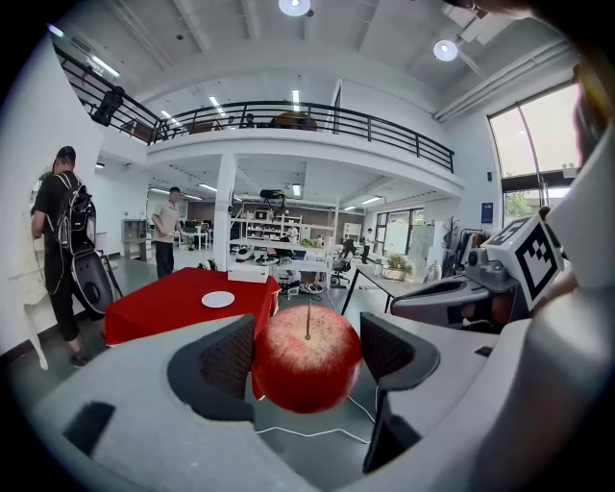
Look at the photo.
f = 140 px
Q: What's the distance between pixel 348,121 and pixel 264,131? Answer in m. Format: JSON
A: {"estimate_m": 1.8}
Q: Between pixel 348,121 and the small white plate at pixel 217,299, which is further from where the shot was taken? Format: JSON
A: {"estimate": "pixel 348,121"}
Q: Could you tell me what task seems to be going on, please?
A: Picking up and moving an apple
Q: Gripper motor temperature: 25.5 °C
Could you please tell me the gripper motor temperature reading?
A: 25.5 °C
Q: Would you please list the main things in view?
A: Apple, gripper, plate, red tablecloth, two people, backpack, plant, railing, ceiling lights
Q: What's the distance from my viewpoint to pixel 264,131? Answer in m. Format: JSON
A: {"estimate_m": 2.1}
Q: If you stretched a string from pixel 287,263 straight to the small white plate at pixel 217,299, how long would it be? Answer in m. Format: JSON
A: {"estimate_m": 2.2}
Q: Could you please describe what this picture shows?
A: A gripper holds a red apple in a large, bright workspace with an upper balcony, where a white plate sits on a red-covered table and two people stand nearby.
